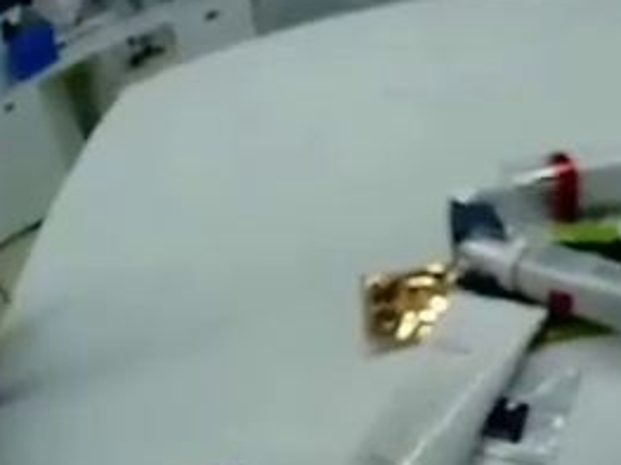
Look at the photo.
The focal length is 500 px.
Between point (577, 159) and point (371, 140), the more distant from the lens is point (371, 140).
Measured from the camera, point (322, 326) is 12.5 inches away.
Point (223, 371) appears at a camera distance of 12.2 inches.
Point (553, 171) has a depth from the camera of 12.5 inches.
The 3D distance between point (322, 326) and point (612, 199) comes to 8.8 inches.
